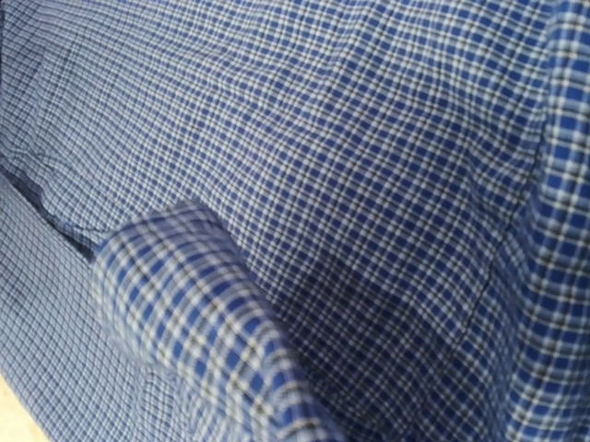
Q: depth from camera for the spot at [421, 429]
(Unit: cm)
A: 16.5 centimeters
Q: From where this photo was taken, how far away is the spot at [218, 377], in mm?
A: 113 millimeters
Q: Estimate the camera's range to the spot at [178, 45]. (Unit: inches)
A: 10.6 inches
